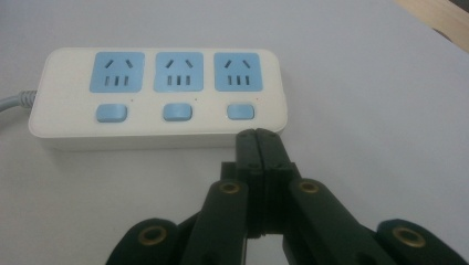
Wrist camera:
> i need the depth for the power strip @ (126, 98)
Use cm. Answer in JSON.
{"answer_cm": 16.0}
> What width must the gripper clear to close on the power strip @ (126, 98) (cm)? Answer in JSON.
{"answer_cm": 7.2}
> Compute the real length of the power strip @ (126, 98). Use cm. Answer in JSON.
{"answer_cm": 16.6}
